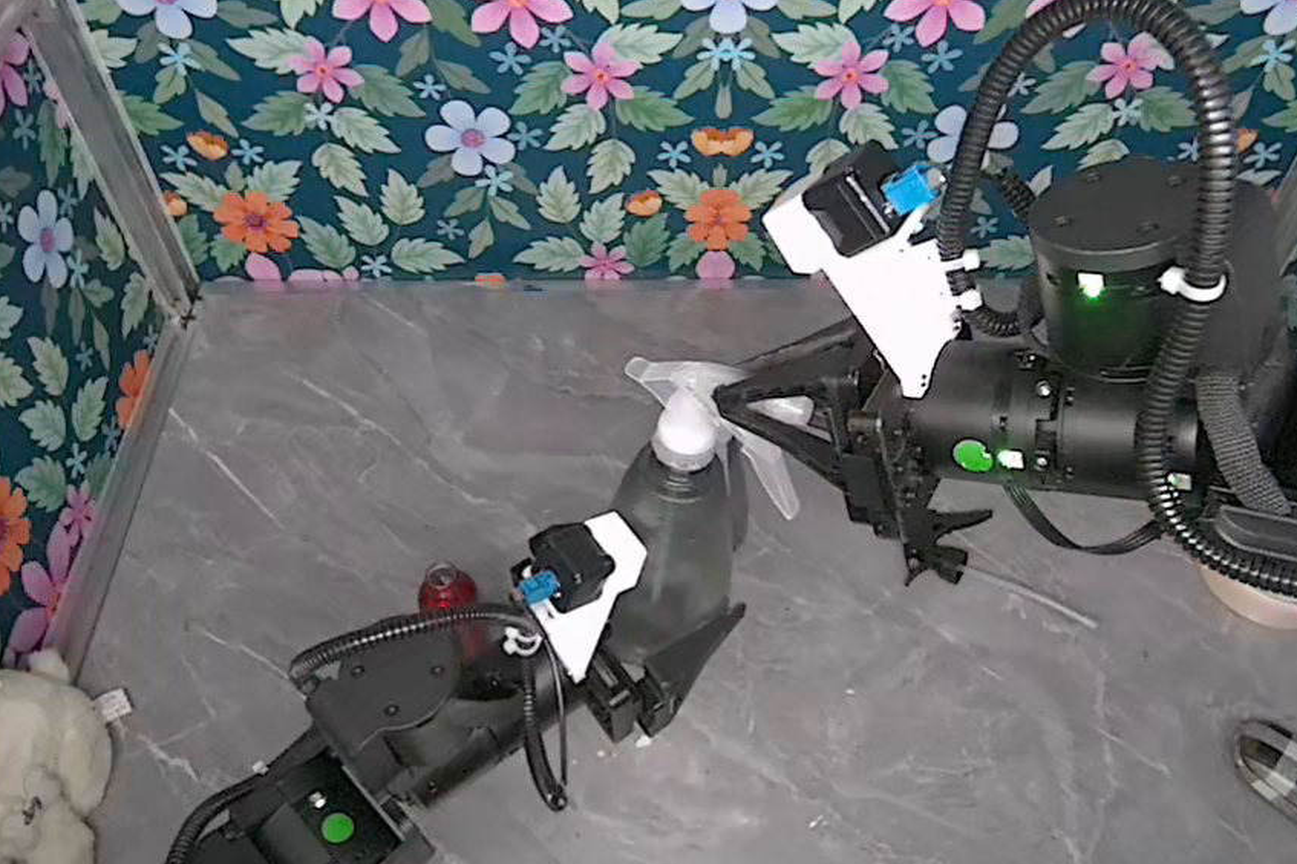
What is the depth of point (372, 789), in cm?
54.3
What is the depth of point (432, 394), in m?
1.144
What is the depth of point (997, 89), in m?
0.366
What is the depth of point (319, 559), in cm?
102.2
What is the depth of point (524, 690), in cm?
59.3
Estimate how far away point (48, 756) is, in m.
0.843
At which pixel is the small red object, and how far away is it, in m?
(444, 592), 0.871 m
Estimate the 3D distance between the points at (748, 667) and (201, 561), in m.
0.504
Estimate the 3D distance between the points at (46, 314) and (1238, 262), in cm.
102.5
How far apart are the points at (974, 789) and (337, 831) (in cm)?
53.6
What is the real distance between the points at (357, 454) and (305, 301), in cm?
22.9
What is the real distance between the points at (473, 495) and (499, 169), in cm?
33.9
